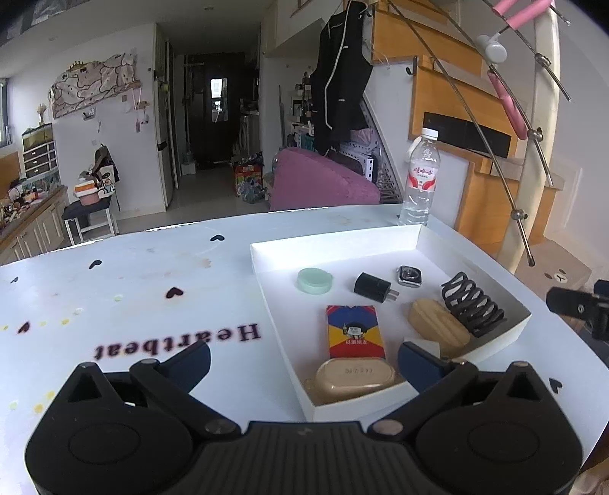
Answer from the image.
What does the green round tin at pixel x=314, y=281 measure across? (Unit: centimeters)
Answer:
4.8 cm
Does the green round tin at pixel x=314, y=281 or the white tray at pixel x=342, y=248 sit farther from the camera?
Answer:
The white tray
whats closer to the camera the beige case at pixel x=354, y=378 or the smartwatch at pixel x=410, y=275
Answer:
The beige case
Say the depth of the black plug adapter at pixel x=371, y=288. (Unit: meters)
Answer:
0.359 m
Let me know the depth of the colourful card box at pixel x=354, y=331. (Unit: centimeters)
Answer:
29.2 cm
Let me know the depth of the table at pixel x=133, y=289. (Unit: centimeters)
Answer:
37.0 cm
